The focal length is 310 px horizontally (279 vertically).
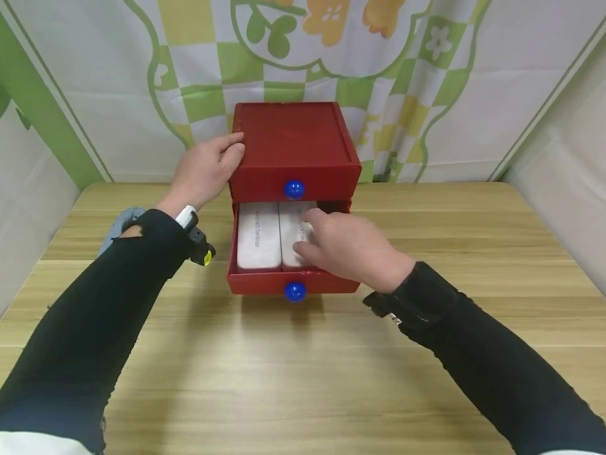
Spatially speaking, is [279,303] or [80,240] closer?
[279,303]

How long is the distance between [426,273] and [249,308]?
0.963 feet

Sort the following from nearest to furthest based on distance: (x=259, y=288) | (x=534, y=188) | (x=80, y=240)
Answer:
(x=259, y=288)
(x=80, y=240)
(x=534, y=188)

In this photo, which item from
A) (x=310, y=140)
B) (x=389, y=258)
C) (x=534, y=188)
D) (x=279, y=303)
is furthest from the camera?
(x=534, y=188)

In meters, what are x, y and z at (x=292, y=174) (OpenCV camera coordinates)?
(-0.016, -0.082, 0.437)

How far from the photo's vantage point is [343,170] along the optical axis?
17.32 inches

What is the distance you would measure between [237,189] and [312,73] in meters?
0.27

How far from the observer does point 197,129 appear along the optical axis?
568 millimetres

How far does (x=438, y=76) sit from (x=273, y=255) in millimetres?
446

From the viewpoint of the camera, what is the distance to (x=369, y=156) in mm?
699

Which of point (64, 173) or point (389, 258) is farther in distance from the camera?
point (64, 173)

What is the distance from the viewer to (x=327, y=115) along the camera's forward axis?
1.728 ft

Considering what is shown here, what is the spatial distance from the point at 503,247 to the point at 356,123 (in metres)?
0.39

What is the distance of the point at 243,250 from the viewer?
18.04 inches

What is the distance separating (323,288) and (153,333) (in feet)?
0.95

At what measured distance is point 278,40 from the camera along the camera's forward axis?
0.47 meters

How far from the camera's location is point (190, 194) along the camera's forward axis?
0.35 metres

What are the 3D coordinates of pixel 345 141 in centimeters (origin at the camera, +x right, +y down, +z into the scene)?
(6.4, -14.4, 47.5)

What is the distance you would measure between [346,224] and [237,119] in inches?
11.10

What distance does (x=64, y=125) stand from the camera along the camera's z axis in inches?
21.76

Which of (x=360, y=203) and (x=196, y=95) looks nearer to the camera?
(x=196, y=95)

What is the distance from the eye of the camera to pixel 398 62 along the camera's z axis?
514mm

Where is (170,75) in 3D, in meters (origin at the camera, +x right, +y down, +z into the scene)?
(-0.211, -0.269, 0.478)
